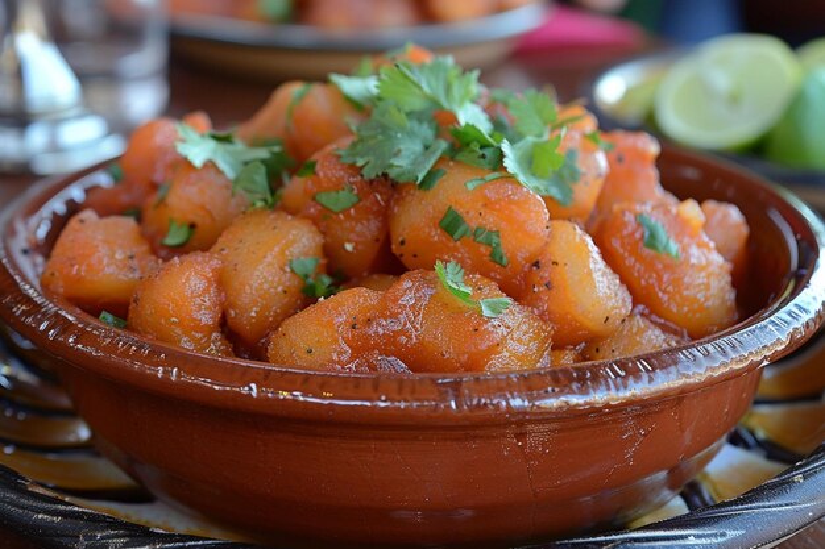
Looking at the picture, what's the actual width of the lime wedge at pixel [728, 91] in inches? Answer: 2.1
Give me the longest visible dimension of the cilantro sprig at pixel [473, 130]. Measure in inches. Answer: 1.9
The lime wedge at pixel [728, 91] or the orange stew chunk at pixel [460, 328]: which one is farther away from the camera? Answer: lime wedge
